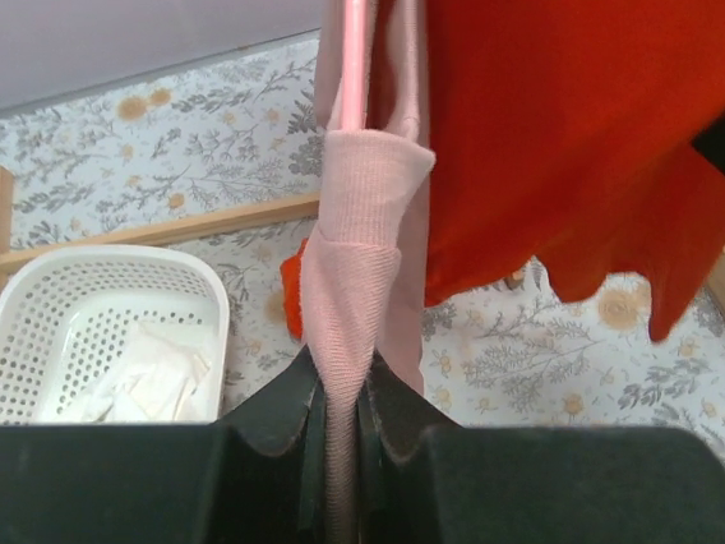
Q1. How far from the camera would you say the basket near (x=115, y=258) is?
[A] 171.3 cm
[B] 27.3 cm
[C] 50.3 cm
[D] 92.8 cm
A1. [C]

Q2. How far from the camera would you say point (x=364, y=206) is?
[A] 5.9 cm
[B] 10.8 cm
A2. [B]

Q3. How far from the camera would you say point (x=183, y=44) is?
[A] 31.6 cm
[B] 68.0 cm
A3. [B]

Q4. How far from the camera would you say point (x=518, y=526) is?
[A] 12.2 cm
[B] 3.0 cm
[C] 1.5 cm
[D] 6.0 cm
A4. [B]

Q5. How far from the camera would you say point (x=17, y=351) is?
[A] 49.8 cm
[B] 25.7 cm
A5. [A]

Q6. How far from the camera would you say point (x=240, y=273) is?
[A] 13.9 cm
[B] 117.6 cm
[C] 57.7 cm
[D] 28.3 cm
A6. [C]

